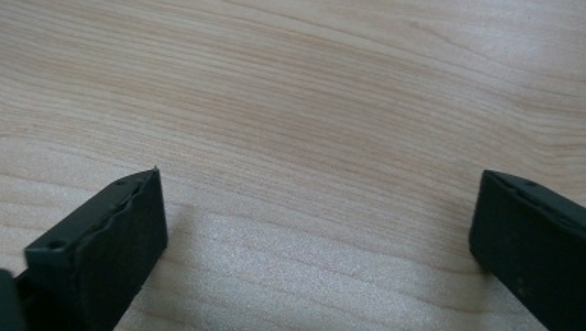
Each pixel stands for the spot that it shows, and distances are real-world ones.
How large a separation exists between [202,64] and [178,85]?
0.013 metres

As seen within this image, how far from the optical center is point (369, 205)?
4.04 inches

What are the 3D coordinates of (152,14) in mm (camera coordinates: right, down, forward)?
(-61, -66, 141)

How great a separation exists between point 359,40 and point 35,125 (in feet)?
0.412

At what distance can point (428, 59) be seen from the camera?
131 millimetres

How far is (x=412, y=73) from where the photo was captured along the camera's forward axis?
0.127m

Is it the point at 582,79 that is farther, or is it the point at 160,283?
the point at 582,79

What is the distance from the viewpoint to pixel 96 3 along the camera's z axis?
0.472ft

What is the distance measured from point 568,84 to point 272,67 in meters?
0.113

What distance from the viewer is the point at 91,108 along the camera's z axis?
0.118 m

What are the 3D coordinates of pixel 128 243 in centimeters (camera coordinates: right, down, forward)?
(-3.5, 1.6, 6.9)

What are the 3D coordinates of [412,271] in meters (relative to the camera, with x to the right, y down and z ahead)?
(0.034, 0.030, 0.094)

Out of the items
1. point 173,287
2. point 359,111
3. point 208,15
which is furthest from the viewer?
point 208,15

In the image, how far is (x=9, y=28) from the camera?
0.137 meters

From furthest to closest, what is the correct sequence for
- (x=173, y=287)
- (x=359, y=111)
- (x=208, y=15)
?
(x=208, y=15)
(x=359, y=111)
(x=173, y=287)

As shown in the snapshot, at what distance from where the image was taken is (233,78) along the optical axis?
125 mm

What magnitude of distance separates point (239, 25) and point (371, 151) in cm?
7.8

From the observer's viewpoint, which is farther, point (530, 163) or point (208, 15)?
point (208, 15)

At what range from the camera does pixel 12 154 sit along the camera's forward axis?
0.359 feet

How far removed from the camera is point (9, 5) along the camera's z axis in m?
0.143

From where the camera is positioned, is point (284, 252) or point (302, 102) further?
point (302, 102)

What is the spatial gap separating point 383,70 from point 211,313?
0.103 metres

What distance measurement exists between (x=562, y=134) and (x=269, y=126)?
103 mm
